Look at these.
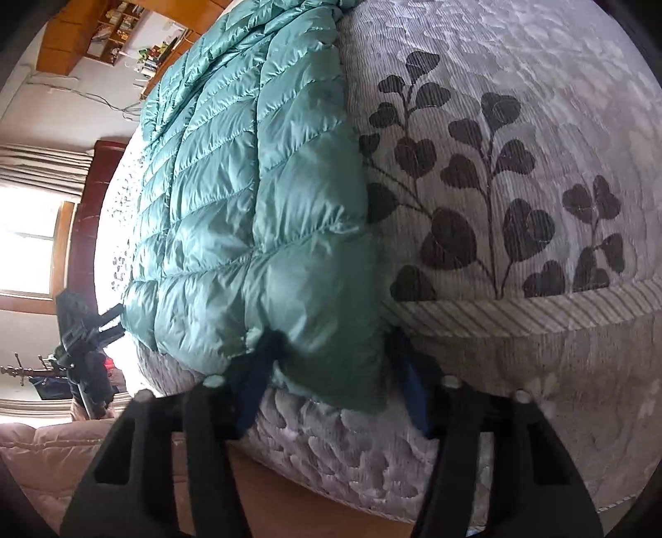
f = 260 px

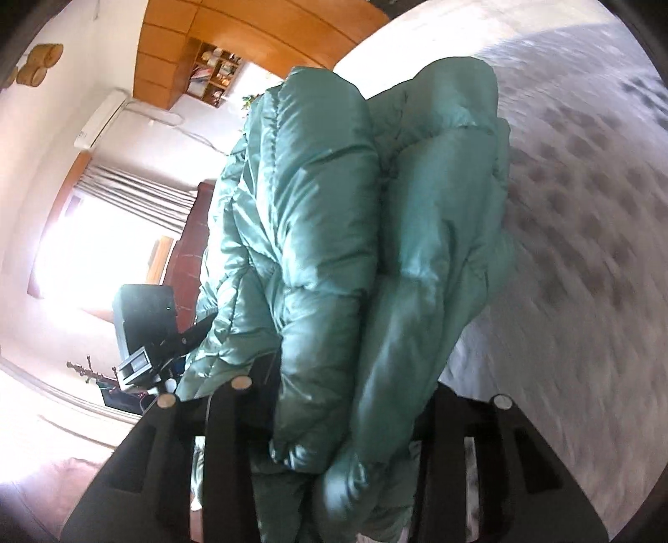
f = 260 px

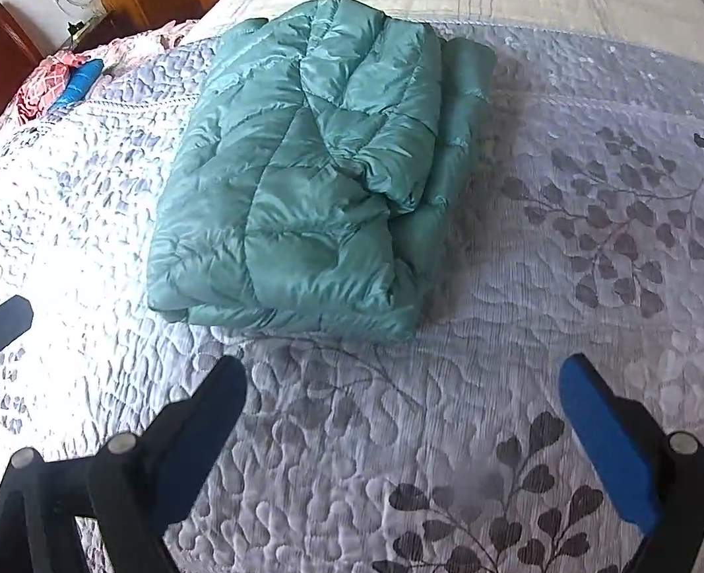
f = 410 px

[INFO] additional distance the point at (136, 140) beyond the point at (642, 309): 7.5 inches.
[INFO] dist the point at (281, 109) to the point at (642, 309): 11.2 inches.
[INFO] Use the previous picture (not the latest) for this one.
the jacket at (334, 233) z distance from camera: 3.1 inches.
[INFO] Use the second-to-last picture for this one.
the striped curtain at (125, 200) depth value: 81.1 inches.
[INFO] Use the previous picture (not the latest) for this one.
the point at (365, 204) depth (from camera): 3.2 inches.
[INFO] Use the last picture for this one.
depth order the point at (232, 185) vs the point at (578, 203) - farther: The point at (578, 203).
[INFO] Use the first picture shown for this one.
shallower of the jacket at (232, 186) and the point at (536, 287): The point at (536, 287).
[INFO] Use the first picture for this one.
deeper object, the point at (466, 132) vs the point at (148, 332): The point at (148, 332).
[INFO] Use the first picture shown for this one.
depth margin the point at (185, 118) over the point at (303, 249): 6.1 inches.
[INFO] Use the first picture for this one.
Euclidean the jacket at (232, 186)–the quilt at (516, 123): 7.2 inches.
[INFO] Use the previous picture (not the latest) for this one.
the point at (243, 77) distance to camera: 98.4 inches.
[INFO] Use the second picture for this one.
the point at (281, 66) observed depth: 68.9 inches.
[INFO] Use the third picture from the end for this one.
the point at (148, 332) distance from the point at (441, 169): 11.9 inches.
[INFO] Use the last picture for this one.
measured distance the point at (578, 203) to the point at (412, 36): 7.1 inches.
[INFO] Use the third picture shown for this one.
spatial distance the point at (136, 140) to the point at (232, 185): 11.8 inches.
